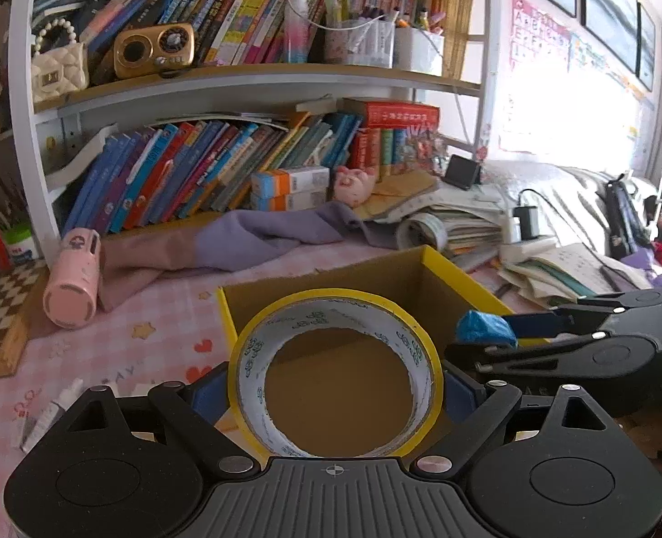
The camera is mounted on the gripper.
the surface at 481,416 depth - 2.9in
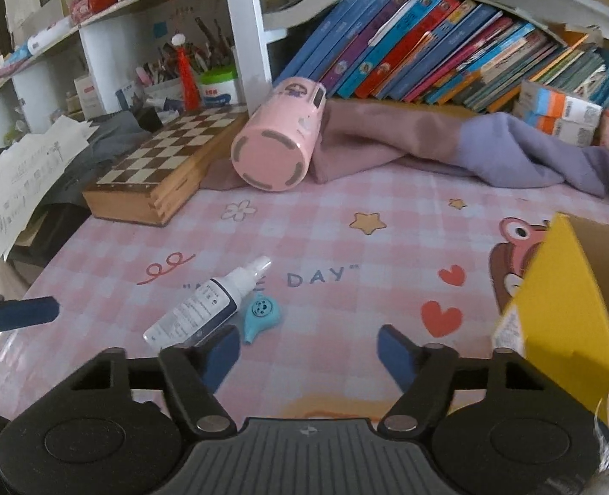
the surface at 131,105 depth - 25.2in
